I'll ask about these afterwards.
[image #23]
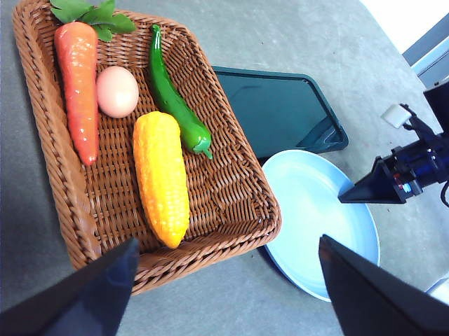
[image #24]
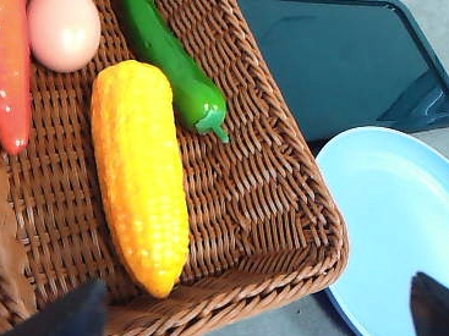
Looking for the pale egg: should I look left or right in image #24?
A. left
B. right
A
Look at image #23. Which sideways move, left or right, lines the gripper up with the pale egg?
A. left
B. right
A
